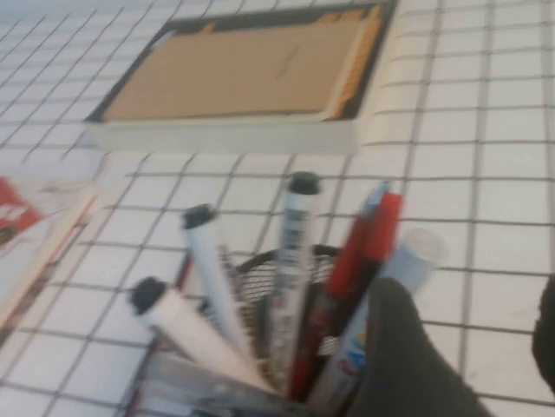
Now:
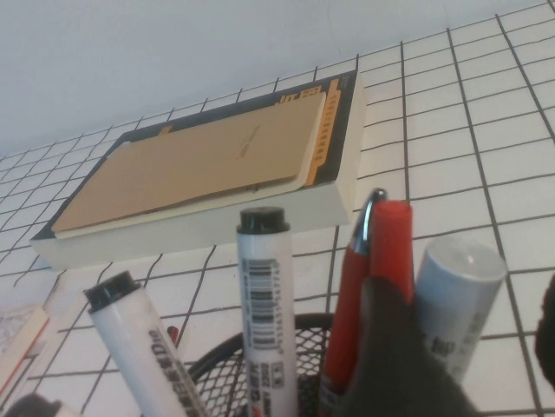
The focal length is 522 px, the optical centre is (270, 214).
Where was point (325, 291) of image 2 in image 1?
[329, 211]
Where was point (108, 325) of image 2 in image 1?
[195, 238]
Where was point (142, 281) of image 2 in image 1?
[178, 175]
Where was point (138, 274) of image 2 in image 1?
[173, 167]
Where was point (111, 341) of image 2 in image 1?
[195, 248]
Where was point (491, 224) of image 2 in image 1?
[472, 178]
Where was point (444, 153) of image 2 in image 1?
[453, 103]
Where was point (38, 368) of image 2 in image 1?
[87, 236]
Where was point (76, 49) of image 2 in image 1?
out of view
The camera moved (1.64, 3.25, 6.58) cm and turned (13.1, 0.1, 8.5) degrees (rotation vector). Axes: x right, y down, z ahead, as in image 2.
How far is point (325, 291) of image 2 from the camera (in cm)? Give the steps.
In image 1: (329, 211)
Lens distortion: small
Corrected for the turn = (329, 211) rotated by (-13.1, -0.1, -8.5) degrees = (337, 323)
Disparity in y = 323 - 291 = 32 px
Pixels from centre = 323 - 214 = 109 px
Depth = (focal length · move down - pixels from centre · move ahead) / disparity = (522 · 3.25 - 109 · 6.58) / 32 = (1696.5 - 717.22) / 32 = 979.28 / 32 = 30.6 cm
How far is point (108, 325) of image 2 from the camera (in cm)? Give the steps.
In image 1: (195, 238)
Lens distortion: small
Corrected for the turn = (195, 238) rotated by (-13.1, -0.1, -8.5) degrees = (205, 372)
Disparity in x = 205 - 108 = 97 px
Pixels from centre = 205 - 270 = -65 px
Depth = (focal length · move right - pixels from centre · move ahead) / disparity = (522 · 1.64 - (-65) · 6.58) / 97 = (856.08 - (-427.7)) / 97 = 1283.78 / 97 = 13.2 cm
